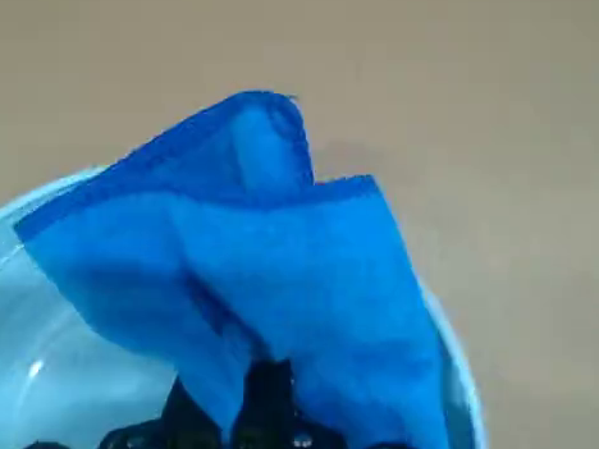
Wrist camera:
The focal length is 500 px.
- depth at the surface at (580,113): 0.210m
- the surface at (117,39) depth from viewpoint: 0.193m
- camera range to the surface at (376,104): 0.201m
